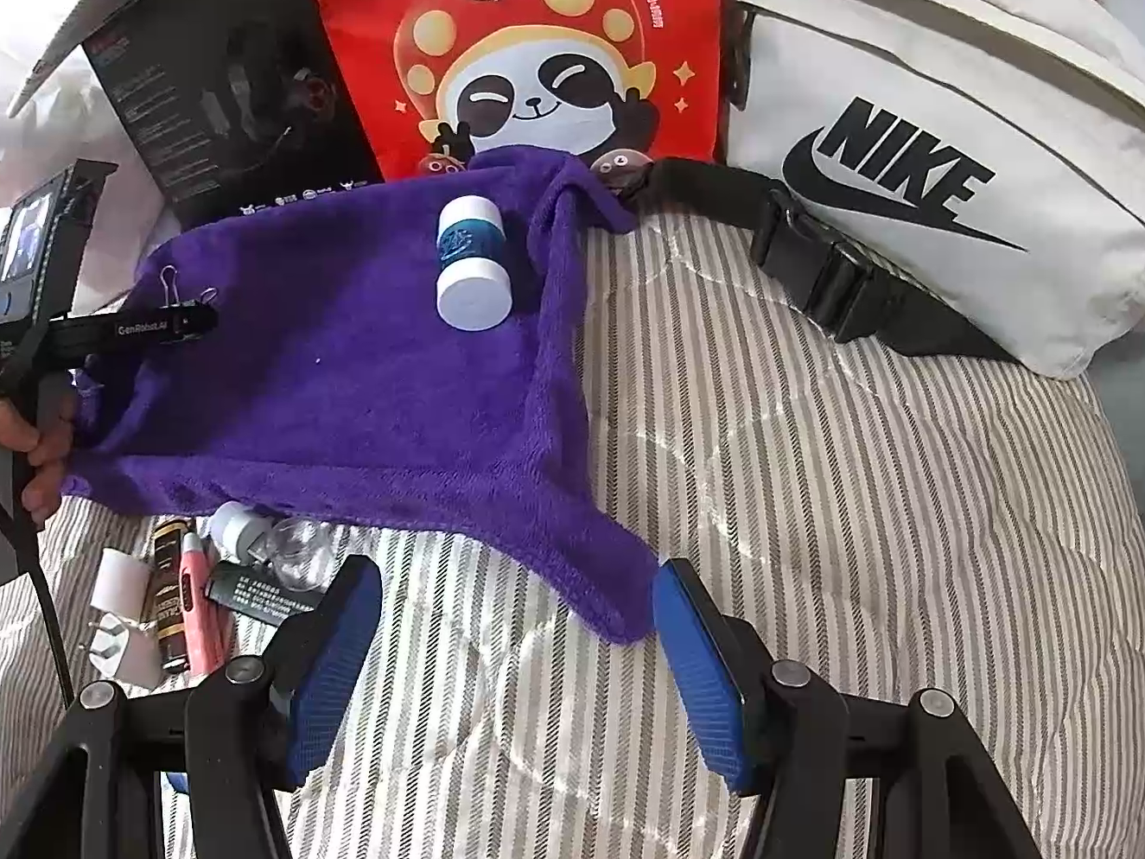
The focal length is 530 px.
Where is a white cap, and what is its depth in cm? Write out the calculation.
Position in the image: (471, 289)
Edge pixels: (436, 293), (511, 293)
Span in the image = 511 − 436 = 75 px
True span ≈ 3.5 cm
Distance from the camera = focal length × true span / span in the image = 530 × 3.5 / 75 = 24.7 cm
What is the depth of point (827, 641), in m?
0.156
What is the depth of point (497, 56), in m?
0.247
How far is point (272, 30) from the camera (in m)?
0.242
